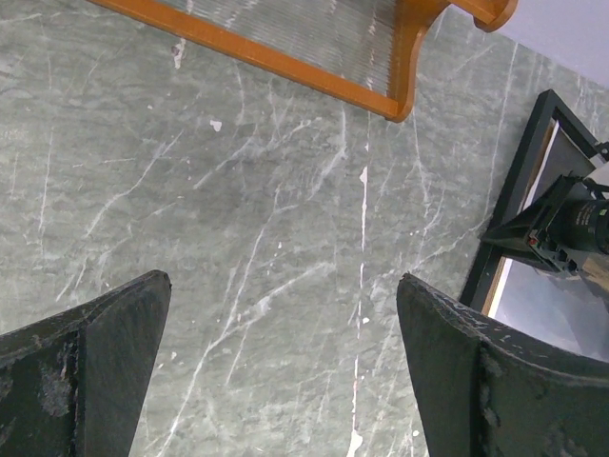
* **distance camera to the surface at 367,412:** 437 mm.
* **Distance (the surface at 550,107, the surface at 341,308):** 481 mm.
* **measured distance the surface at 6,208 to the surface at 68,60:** 140 mm.
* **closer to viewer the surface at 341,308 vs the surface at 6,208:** The surface at 6,208.
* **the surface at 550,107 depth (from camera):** 639 mm.
